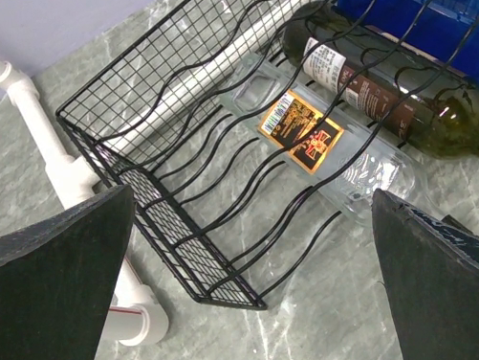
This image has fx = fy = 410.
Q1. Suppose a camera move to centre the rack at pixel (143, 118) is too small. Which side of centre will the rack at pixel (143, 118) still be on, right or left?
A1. Left

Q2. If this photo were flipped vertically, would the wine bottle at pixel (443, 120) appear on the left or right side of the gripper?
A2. Right

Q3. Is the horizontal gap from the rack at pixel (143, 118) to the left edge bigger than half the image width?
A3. No

